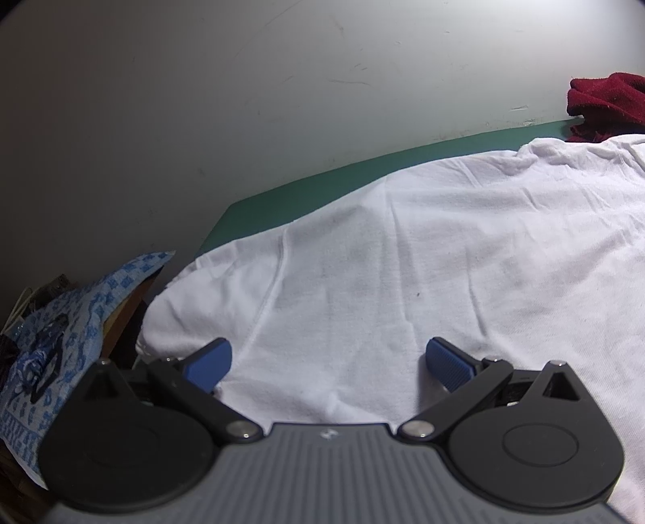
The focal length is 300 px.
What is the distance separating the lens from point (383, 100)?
16.01 inches

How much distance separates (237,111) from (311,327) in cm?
39.4

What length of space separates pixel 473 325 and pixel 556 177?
17.8cm

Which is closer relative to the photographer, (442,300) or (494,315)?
(494,315)

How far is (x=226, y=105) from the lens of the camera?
0.411 meters

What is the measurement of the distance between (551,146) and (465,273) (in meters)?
0.216

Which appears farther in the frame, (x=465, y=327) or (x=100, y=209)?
(x=100, y=209)

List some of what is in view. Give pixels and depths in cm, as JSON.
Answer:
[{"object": "wall", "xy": [202, 101], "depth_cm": 40.3}]

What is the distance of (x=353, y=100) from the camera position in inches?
16.13

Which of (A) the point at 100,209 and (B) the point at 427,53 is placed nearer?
(B) the point at 427,53

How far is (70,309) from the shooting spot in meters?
0.444

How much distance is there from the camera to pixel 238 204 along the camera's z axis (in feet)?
1.614

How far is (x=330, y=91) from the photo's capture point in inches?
15.81

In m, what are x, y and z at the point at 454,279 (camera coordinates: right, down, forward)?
(0.077, 0.005, 0.171)

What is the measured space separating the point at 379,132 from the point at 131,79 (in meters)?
0.448

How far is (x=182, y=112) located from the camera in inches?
16.19

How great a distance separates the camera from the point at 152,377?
3.11 inches

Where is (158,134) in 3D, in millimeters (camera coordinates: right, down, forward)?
(-299, -243, 431)
